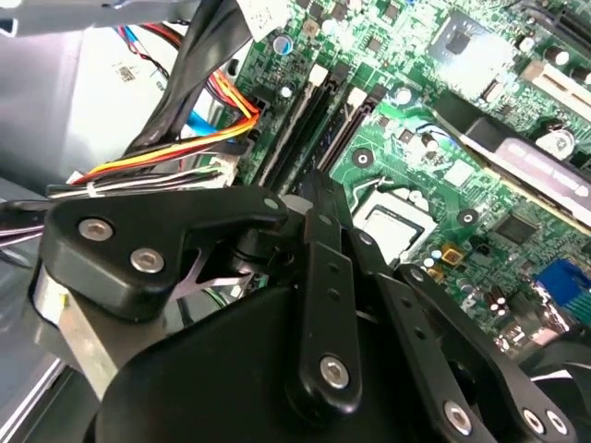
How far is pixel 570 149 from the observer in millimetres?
188

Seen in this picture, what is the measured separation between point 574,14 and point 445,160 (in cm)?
8.2

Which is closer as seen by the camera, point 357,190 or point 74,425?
point 357,190

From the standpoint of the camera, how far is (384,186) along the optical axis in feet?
0.70

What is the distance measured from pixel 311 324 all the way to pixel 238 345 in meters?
0.01

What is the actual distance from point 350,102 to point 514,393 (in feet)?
0.43

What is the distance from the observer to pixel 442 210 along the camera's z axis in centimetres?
21.8

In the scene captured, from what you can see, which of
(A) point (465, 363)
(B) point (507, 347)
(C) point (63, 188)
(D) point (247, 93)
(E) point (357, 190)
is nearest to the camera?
(A) point (465, 363)

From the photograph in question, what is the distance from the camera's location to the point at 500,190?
0.21 meters

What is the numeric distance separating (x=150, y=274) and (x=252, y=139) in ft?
0.42

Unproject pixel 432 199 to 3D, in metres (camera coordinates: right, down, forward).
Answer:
(0.081, -0.011, 0.215)

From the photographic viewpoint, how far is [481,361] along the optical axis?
9.6 cm

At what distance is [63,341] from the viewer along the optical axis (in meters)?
0.08

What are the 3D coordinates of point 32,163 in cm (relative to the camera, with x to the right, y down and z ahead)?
(-17.6, -3.7, 24.4)

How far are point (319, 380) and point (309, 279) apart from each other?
0.03 meters

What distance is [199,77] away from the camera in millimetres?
122

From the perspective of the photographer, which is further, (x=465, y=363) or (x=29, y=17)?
(x=465, y=363)

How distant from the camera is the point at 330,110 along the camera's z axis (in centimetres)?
18.2

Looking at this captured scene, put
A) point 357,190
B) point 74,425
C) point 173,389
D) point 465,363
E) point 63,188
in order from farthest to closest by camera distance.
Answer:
point 74,425 > point 357,190 > point 63,188 > point 465,363 > point 173,389

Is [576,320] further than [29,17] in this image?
Yes

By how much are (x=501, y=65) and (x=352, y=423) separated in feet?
0.59

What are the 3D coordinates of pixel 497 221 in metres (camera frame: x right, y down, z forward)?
(0.122, 0.002, 0.219)

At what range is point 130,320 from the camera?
7.3 centimetres
